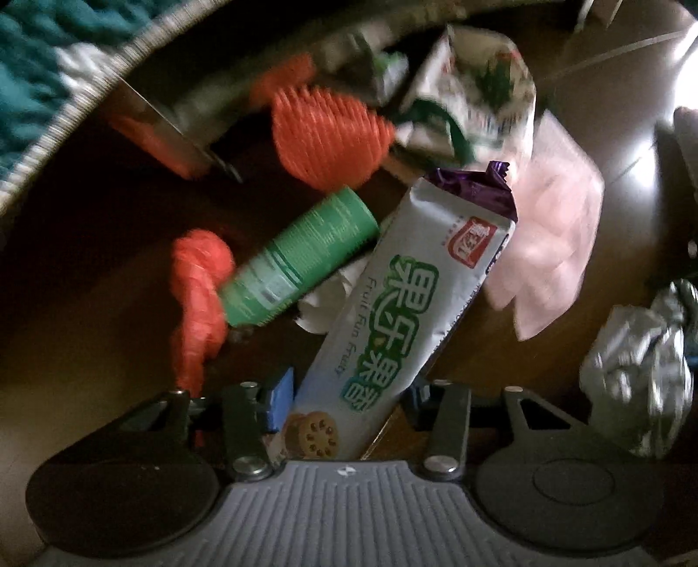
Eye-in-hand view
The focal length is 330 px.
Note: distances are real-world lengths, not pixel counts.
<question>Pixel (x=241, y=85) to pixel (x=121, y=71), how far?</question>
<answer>4.0 inches</answer>
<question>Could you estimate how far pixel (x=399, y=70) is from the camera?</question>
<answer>10.3 inches</answer>
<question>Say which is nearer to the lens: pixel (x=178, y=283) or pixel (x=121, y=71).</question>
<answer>Pixel (x=121, y=71)</answer>
